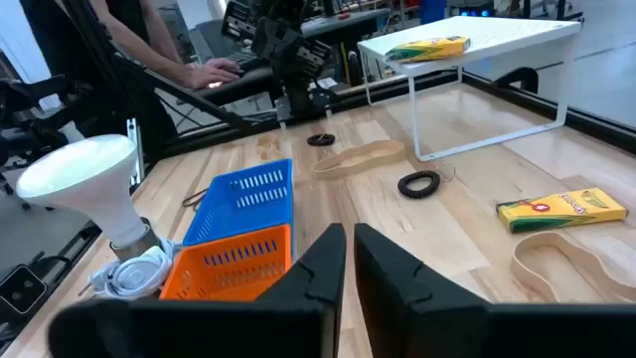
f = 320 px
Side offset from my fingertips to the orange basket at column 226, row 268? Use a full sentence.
The left/right gap between the gripper fingers and the orange basket at column 226, row 268 measures 10.5 cm to the left.
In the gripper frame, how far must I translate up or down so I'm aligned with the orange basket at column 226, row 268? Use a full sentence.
The vertical component of the orange basket at column 226, row 268's offset from the gripper axis, in the wrist image, is 14.2 cm down.
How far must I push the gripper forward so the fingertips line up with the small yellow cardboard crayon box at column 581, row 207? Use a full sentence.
Looking down the gripper's axis, the fingertips are behind the small yellow cardboard crayon box at column 581, row 207 by 18.1 cm.
